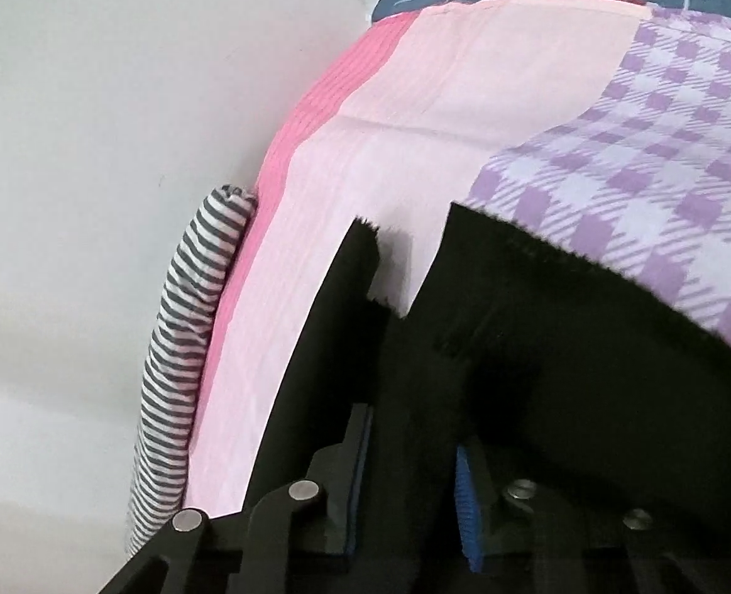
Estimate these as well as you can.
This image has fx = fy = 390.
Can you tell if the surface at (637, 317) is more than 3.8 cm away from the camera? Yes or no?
yes

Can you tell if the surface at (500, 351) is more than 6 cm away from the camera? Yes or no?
yes

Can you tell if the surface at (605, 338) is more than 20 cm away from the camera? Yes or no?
no

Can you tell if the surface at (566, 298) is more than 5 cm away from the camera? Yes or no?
yes

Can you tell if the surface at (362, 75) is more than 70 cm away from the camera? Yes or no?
no

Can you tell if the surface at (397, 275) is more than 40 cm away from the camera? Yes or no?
no

